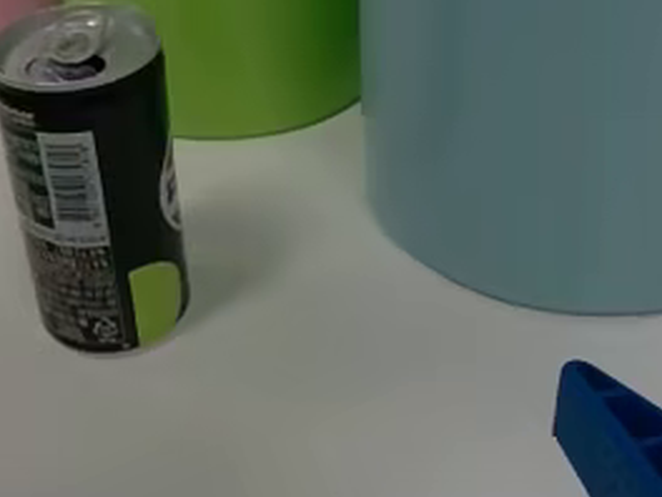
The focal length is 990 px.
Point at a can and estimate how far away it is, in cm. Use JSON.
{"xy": [84, 124], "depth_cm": 27.4}
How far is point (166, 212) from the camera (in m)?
0.305
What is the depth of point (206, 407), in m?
0.301
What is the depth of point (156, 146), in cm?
29.1
